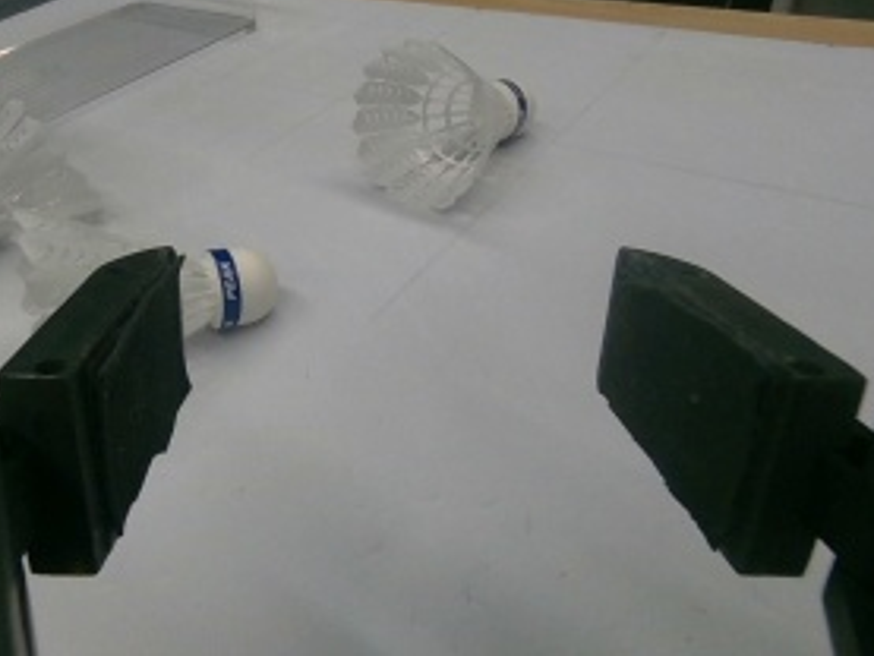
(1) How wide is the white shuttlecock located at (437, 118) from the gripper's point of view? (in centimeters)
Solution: 6.0 centimeters.
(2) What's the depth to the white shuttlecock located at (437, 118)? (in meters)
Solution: 0.270 meters.
